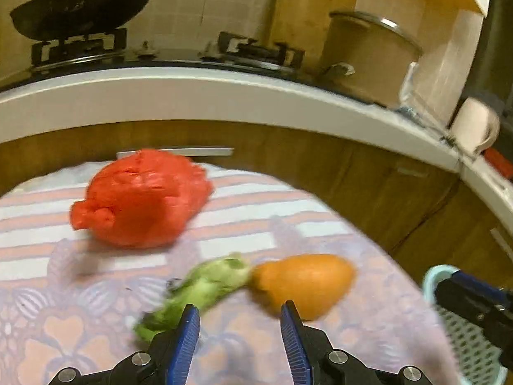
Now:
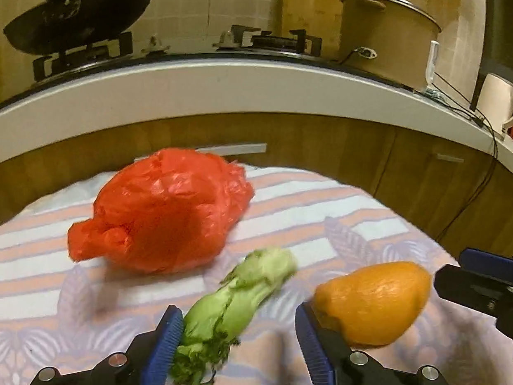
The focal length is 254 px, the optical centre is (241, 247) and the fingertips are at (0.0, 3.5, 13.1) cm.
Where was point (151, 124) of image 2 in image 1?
[135, 124]
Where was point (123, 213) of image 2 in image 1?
[111, 198]
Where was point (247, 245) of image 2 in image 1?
[203, 231]
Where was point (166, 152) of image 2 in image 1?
[145, 153]
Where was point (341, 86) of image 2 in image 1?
[305, 103]
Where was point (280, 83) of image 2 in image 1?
[250, 97]
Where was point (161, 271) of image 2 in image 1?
[133, 246]
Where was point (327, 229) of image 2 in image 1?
[272, 225]
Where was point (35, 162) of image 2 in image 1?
[29, 146]
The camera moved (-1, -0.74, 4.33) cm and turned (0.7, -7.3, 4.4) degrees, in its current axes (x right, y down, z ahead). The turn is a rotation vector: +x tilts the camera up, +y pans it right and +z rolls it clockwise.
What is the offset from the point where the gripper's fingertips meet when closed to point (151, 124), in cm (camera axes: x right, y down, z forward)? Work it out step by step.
Match in image 1: (135, 124)
Lens distortion: too large to triangulate
Depth by eye ≈ 21.7 cm
Right of the camera ≈ -8.8 cm
Down from the camera ≈ -12.1 cm
From the fingertips = (right, down, depth) - fingertips = (-8.8, -12.1, 21.7) - (0.0, 3.5, 13.1) = (-8.8, -15.6, 8.6) cm
Would the fingertips close on that exact spot? no
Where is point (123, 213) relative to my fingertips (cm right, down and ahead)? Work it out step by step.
Match in image 1: (111, 198)
Lens distortion: too large to triangulate
Depth by eye ≈ 11.1 cm
Right of the camera ≈ -5.6 cm
Down from the camera ≈ -1.6 cm
From the fingertips = (right, down, depth) - fingertips = (-5.6, -1.6, 11.1) - (0.0, 3.5, 13.1) = (-5.6, -5.1, -2.0) cm
Would the fingertips close on that exact spot? no
